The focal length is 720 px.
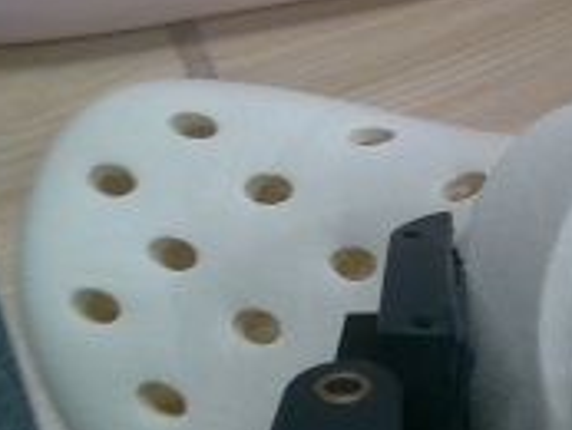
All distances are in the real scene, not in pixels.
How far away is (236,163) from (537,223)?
0.346ft

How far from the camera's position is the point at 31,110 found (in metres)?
0.234

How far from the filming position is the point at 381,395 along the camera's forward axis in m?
0.072

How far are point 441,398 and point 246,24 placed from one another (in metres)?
0.176

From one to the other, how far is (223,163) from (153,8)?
0.068m

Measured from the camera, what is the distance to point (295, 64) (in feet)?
0.736

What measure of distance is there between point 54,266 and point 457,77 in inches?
4.76

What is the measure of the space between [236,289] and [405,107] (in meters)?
0.078

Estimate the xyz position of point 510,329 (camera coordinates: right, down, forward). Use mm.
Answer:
(28, 14, 85)

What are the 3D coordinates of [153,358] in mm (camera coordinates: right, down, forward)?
(-29, 33, 172)

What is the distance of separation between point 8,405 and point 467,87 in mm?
828

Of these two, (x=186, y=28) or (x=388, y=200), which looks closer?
(x=388, y=200)

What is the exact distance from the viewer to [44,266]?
188 mm

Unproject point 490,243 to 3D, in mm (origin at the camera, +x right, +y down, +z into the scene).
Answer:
(28, 4, 95)

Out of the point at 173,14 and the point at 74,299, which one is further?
the point at 173,14

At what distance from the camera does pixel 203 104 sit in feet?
0.634

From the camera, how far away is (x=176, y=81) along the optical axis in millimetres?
208

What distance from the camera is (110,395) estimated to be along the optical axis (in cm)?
17.3

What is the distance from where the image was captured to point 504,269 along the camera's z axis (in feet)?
0.295

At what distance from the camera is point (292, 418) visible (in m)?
0.071
